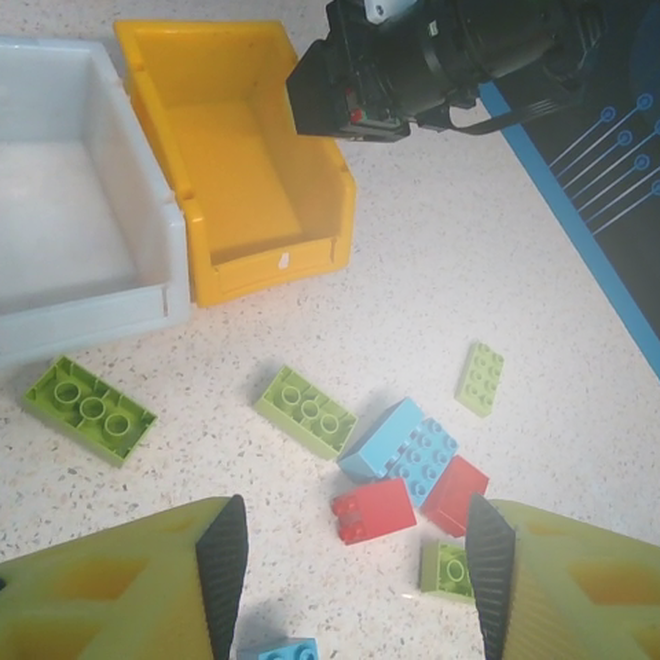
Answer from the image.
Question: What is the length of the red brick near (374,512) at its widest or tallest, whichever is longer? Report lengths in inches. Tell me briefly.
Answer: Approximately 1.9 inches.

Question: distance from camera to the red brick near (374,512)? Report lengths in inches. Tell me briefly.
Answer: It's 13.1 inches away.

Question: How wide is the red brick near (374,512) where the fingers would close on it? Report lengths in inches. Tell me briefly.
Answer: My estimate is 1.3 inches.

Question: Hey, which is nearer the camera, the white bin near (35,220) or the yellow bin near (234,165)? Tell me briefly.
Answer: The white bin is closer.

